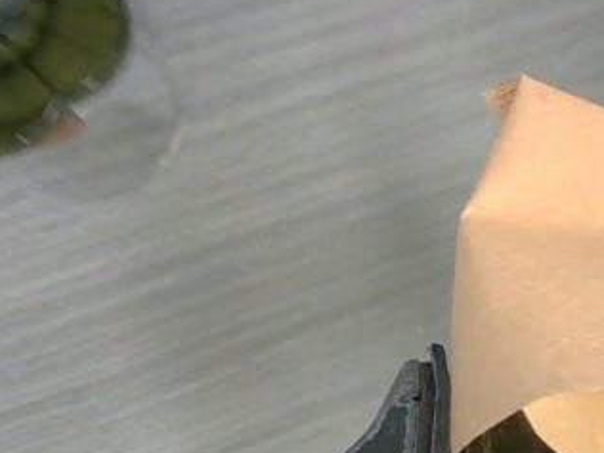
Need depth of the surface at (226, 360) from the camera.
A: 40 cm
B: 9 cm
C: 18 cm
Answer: A
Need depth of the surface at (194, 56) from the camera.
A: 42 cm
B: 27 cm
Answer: A
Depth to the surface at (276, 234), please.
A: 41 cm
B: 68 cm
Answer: A
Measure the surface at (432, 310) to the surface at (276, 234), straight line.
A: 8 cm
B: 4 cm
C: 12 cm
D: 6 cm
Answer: A
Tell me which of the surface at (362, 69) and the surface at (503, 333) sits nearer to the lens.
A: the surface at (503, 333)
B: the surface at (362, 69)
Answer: A
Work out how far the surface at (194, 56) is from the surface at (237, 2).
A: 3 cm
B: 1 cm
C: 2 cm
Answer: A
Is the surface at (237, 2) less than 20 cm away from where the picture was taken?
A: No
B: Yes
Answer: A
